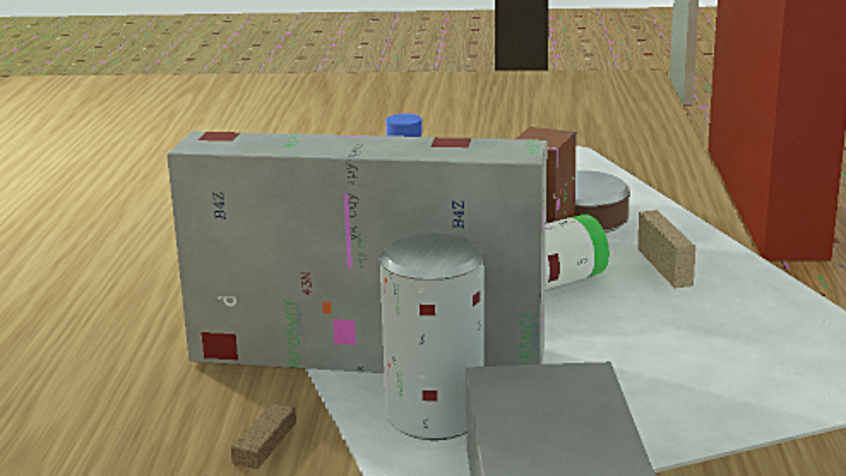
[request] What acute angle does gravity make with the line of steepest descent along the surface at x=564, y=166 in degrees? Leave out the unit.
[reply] 0
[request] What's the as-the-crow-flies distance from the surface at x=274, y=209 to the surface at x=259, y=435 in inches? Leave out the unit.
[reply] 6
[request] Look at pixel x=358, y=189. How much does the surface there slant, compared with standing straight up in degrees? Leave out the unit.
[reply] 0
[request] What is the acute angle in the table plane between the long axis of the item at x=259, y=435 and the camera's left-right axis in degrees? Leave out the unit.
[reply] 70
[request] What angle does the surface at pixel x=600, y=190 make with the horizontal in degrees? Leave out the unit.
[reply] 1
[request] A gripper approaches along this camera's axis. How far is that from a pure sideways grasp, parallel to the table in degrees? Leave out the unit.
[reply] 23
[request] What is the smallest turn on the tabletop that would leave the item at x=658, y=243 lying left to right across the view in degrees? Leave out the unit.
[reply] 79
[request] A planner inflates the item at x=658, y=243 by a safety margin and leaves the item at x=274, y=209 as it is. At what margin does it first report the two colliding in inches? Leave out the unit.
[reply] 6
